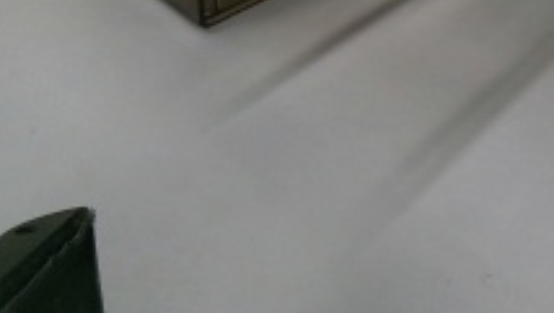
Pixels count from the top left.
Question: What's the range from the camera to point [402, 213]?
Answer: 18.2 centimeters

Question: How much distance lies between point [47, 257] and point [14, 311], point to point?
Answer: 1.1 centimeters

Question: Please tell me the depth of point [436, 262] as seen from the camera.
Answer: 17.0 centimeters

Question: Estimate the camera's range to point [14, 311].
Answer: 7.0 centimeters

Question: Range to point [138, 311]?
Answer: 15.7 centimeters

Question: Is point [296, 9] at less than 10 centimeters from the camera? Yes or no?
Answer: no

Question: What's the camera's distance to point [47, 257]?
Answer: 8.0 centimeters

